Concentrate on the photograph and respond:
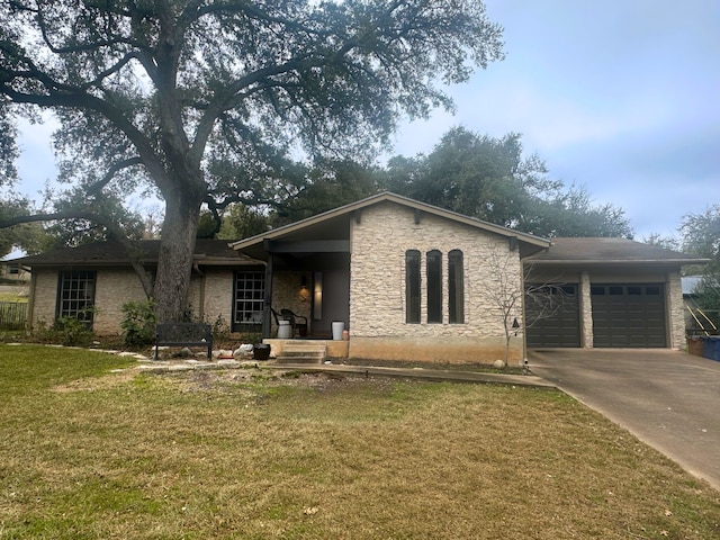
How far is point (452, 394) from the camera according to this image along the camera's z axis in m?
6.46

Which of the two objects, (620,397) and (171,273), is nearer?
(620,397)

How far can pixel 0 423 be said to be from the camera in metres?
4.37

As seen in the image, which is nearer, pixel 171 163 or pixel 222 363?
pixel 222 363

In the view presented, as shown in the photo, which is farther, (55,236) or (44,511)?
(55,236)

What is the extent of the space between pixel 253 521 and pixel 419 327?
7335mm

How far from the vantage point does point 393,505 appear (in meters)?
2.89

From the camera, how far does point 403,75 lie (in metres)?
14.5

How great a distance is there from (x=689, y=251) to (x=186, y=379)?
29297 millimetres

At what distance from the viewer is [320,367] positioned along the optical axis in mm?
8344

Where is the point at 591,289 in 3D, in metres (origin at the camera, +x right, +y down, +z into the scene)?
(7.67, 0.65, 12.88)

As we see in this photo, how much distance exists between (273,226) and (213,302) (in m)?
7.51

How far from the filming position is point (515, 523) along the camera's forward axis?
2.73 metres

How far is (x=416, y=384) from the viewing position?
7.23 m

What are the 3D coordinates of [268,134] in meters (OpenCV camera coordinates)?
(-4.03, -5.95, 17.05)

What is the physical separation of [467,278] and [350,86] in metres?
9.39

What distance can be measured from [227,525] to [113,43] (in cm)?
1463

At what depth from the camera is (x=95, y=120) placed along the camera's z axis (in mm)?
14375

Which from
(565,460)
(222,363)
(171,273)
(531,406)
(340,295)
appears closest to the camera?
(565,460)

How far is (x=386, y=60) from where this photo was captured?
46.4 ft

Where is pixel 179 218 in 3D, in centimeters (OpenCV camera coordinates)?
(-584, -165, 1255)

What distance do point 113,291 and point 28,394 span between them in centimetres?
924

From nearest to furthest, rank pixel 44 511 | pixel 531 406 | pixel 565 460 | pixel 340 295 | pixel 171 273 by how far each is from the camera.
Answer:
pixel 44 511 → pixel 565 460 → pixel 531 406 → pixel 171 273 → pixel 340 295
